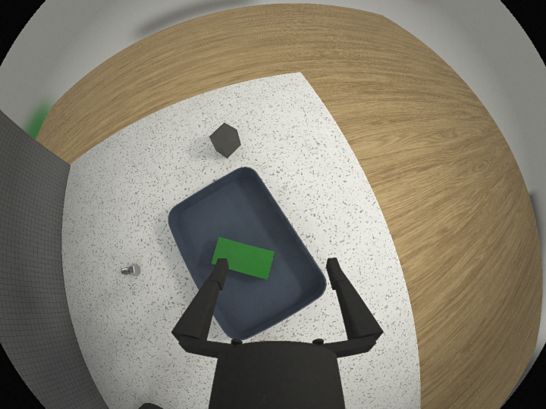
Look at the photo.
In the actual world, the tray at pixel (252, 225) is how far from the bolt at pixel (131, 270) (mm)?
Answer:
Roughly 217 mm.
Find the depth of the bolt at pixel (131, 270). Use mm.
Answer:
Roughly 236 mm.
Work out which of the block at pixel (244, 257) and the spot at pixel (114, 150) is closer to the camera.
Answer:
The block at pixel (244, 257).
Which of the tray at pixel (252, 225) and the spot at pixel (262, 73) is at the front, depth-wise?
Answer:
The tray at pixel (252, 225).
